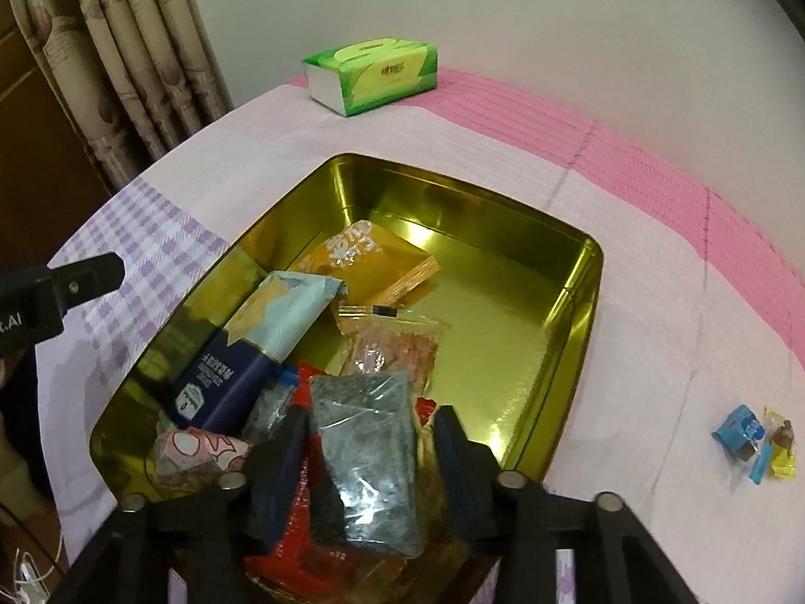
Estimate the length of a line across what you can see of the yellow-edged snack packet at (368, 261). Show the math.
Physical span ≈ 4.7 cm
Endpoints: (344, 300), (389, 230)
Apparent span = √((389 - 344)² + (300 - 230)²) = 83 px
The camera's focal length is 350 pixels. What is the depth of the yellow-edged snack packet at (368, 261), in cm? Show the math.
Distance from the camera = focal length × physical span / apparent span = 350 × 4.7 / 83 = 19.8 cm
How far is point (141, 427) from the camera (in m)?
0.154
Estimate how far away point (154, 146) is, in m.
0.720
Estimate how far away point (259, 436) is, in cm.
15.1
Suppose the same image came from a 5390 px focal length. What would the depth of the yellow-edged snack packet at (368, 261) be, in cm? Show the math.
Distance from the camera = focal length × physical span / apparent span = 5390 × 4.7 / 83 = 305.2 cm
